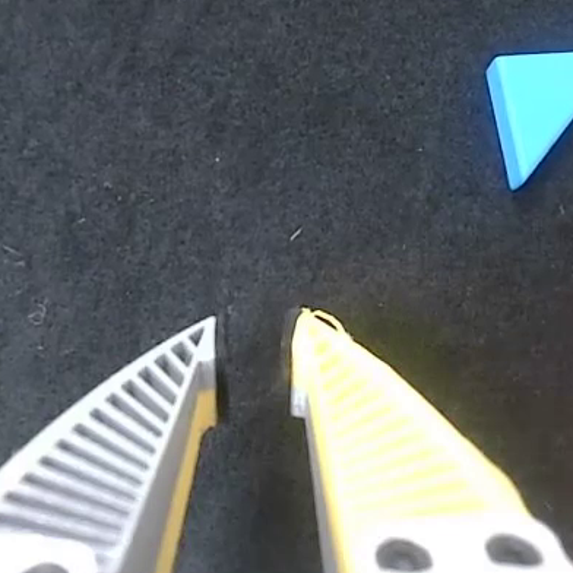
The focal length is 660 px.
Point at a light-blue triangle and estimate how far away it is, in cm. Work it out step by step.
Position in the image: (544, 105)
Edges: (489, 62), (571, 124)
Size in pixels = √((571 − 489)² + (124 − 62)²) = 103 px
Real size ≈ 2.5 cm
Depth = focal length × real size / size in pixels = 660 × 2.5 / 103 = 16.0 cm
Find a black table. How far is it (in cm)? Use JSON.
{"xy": [27, 113], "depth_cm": 16.9}
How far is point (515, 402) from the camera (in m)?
0.15
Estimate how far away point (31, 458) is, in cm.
9.1
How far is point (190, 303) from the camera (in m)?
0.16
